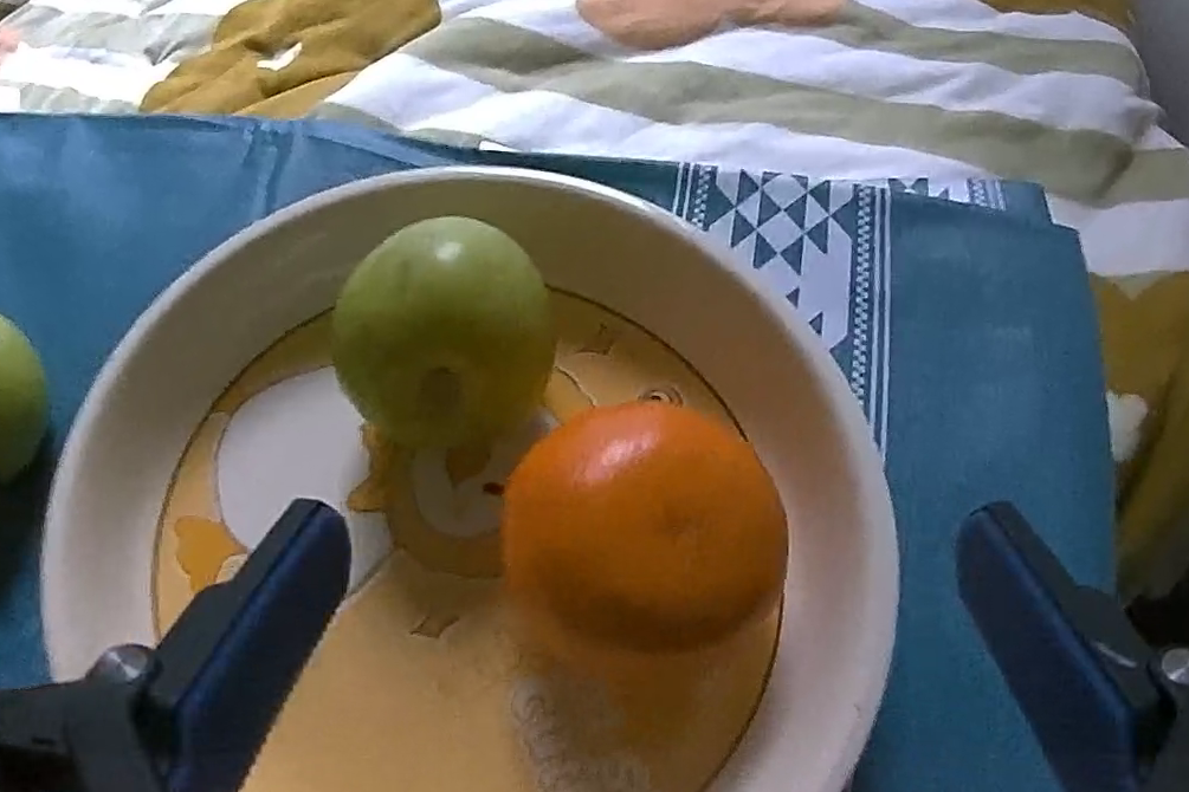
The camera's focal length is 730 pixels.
<question>The orange at pixel (641, 518) — how wide is it in reality? No need to be exact. Tell me briefly.</question>
<answer>Looks like 54mm.</answer>
<question>What distance separates the orange at pixel (641, 518) from the cloth at pixel (956, 315)? No need to be exact. Tell me briefly.</question>
<answer>I'd say 128mm.</answer>
<question>Give me the range from the camera to the cloth at pixel (956, 315). No need to be exact. Tell me briefly.</question>
<answer>It's roughly 204mm from the lens.</answer>
